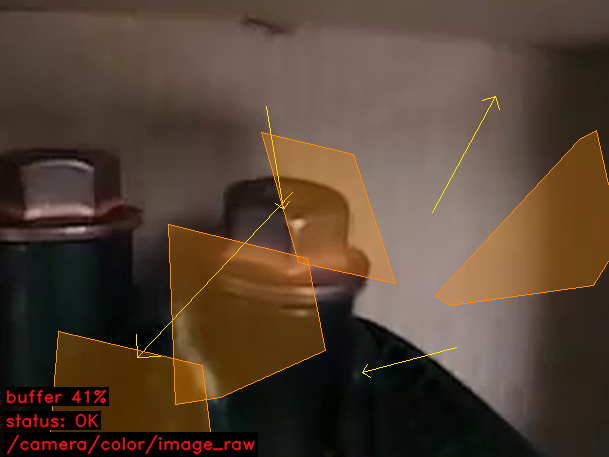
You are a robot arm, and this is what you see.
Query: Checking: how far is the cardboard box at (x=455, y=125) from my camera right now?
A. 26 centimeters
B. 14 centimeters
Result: B
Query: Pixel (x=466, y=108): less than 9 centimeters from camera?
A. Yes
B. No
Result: B
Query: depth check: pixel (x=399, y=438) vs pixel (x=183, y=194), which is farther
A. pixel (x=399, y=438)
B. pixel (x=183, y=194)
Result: B
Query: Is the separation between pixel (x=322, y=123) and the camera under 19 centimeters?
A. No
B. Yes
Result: B
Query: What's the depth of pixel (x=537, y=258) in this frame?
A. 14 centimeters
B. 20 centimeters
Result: A
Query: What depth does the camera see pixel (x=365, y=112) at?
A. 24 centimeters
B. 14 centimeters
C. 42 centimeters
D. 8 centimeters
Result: B
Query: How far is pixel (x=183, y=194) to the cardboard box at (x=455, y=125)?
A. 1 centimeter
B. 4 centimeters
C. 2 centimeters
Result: B
